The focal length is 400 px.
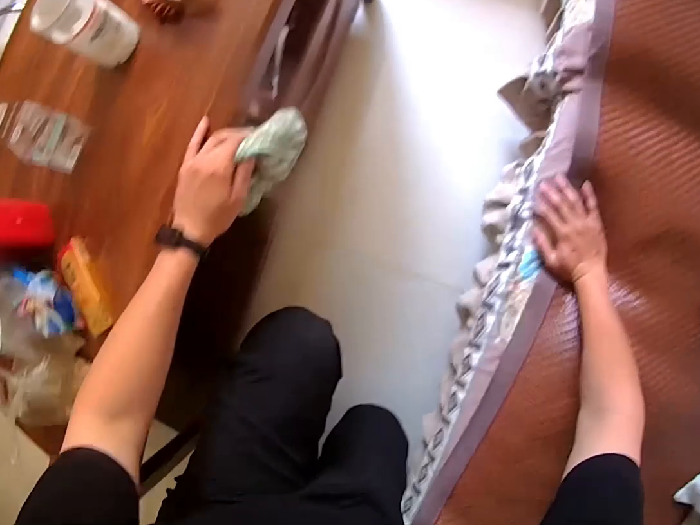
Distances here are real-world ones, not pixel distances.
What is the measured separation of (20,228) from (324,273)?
2.144 feet

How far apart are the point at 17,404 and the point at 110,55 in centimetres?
51.3

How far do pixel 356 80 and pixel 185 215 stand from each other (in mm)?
683

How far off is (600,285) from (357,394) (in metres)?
0.61

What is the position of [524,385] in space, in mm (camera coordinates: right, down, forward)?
(277, 196, 563)

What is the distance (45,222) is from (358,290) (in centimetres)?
69.3

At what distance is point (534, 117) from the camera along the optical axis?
71.5cm

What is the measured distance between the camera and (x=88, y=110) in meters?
0.48

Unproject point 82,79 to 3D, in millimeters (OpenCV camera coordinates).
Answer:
(-432, -294, 486)

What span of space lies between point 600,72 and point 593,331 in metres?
0.40

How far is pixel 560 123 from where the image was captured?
0.59 metres

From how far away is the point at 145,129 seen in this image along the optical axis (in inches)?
18.67

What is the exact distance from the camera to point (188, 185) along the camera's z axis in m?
0.42

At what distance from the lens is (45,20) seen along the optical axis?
31.0 cm

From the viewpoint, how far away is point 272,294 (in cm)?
85.8

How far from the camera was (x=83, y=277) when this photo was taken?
1.531 ft

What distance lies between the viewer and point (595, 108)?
0.51 metres

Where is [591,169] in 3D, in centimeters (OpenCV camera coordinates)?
(39.1, -13.6, 53.6)
